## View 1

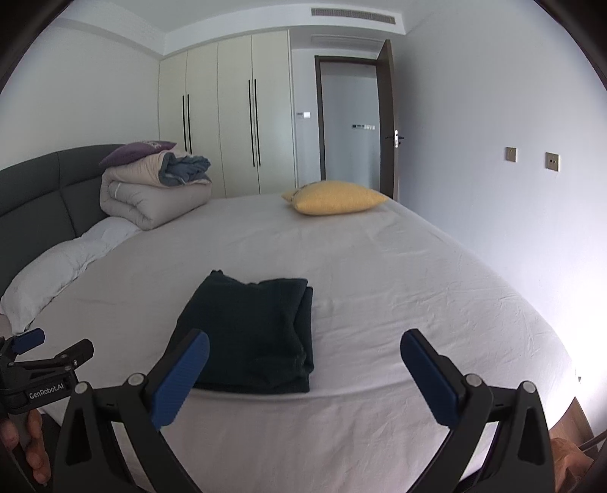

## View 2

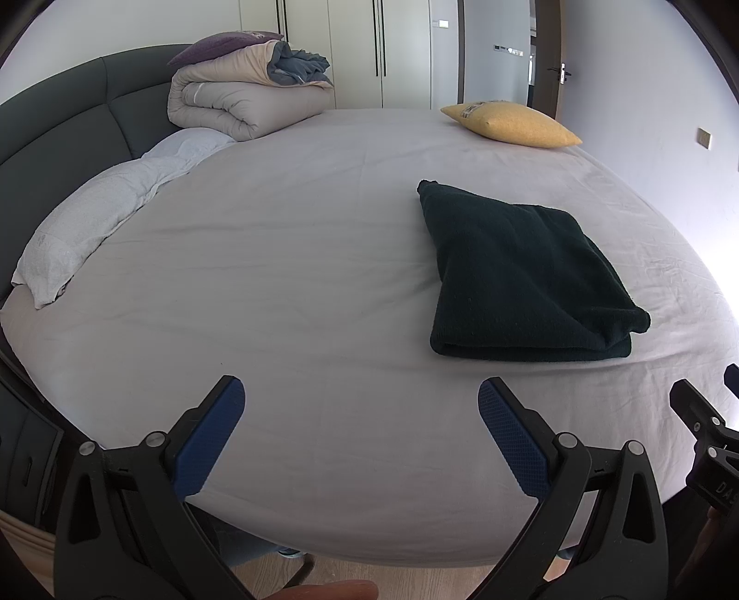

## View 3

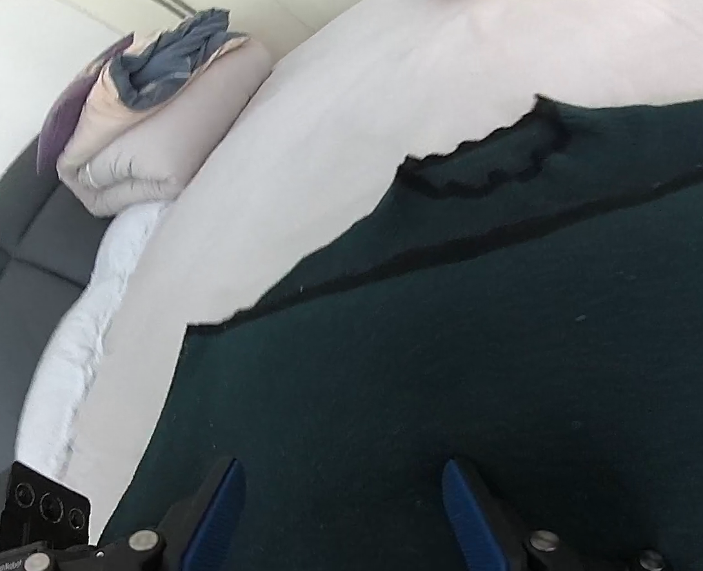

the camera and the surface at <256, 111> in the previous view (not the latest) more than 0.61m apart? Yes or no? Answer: yes
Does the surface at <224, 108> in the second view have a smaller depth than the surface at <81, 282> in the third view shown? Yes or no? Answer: yes
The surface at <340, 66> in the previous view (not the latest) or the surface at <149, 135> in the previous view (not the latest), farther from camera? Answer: surface at <340, 66> in the previous view (not the latest)
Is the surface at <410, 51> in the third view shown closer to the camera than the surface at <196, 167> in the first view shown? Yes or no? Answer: yes
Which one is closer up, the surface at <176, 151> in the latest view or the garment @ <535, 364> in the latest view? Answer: garment @ <535, 364> in the latest view
